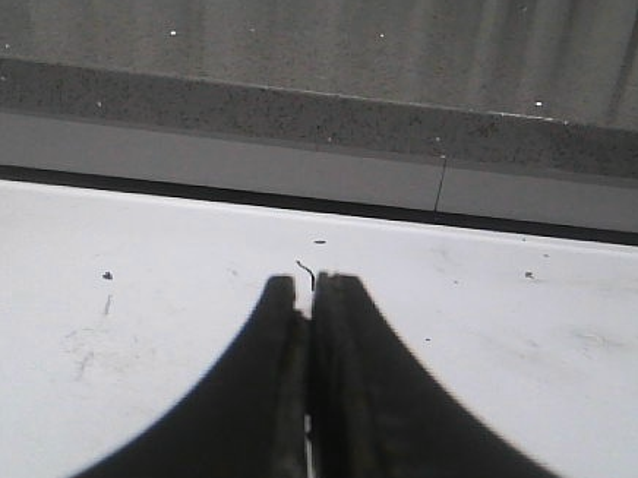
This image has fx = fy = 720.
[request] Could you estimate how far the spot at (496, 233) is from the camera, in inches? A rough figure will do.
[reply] 22 inches
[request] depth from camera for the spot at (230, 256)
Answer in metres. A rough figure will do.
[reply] 0.48 metres
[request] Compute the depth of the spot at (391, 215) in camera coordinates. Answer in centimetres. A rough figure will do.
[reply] 56 centimetres
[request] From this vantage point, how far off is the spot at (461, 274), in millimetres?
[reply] 497 millimetres
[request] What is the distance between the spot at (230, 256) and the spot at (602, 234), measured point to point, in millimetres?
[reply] 291 millimetres
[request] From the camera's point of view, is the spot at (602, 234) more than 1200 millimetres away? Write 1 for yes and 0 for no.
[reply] 0
